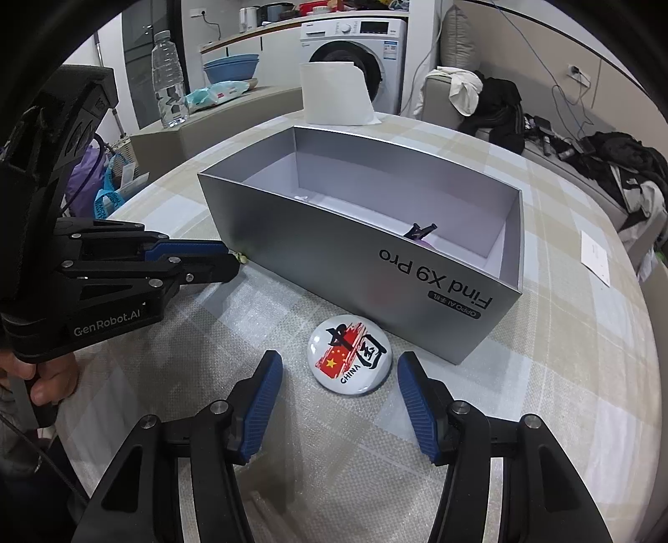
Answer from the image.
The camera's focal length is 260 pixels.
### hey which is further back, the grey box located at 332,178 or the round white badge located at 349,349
I'd go with the grey box.

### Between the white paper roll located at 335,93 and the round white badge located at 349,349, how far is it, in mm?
Looks like 410 millimeters.

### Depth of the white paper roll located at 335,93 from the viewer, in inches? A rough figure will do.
About 13 inches.

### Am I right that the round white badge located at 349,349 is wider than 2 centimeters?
Yes.

